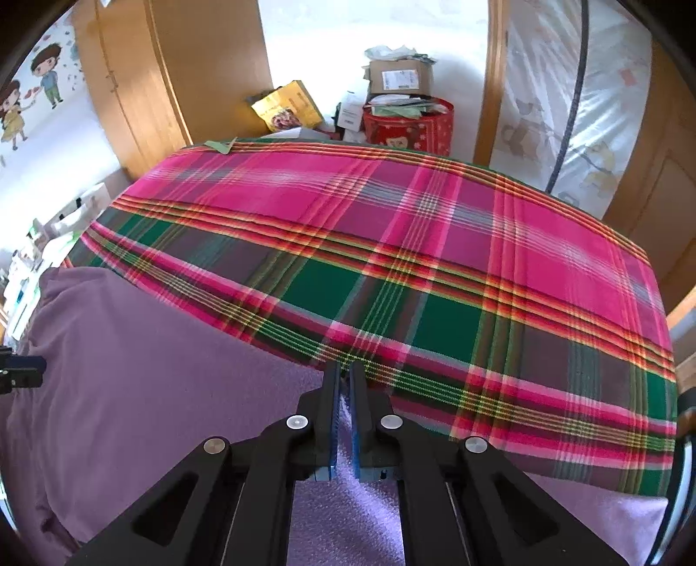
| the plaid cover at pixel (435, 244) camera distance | 0.18 metres. |
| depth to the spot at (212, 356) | 0.14 metres. |
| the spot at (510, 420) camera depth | 0.11 metres. |
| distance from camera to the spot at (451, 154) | 0.95 metres. |
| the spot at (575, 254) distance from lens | 0.16 metres. |
